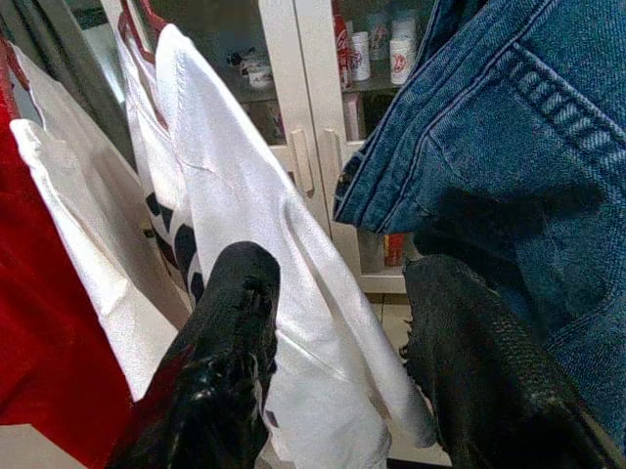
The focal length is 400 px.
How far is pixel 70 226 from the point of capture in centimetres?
21.2

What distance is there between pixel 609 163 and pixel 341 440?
0.699 ft

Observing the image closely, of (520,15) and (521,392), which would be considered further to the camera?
(520,15)

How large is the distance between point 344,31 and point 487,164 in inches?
26.41

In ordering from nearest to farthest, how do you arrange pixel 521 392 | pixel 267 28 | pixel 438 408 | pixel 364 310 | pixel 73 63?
pixel 521 392 → pixel 438 408 → pixel 364 310 → pixel 267 28 → pixel 73 63

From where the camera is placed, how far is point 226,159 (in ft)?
0.67

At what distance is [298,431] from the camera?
245 mm

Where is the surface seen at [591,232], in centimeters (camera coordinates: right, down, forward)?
(9.6, 0.1, 13.7)

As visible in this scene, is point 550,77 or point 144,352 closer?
point 550,77

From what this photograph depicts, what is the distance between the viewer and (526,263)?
17.5cm

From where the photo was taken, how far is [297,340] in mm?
214

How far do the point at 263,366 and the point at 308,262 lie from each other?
0.412 ft

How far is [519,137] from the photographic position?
148mm

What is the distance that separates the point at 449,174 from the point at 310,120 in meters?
0.65

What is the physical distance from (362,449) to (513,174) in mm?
202

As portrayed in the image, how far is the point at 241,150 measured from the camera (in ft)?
0.62

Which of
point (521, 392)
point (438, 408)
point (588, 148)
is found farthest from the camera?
point (588, 148)

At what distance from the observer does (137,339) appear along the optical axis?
9.07 inches

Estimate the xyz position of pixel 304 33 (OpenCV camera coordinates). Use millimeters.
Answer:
(-15, -349, 703)

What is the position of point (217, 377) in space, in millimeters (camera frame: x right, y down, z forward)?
(-14, 22, 60)

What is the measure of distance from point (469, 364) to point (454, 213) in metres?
0.14

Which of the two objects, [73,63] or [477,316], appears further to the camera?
[73,63]

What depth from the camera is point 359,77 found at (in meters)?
0.81
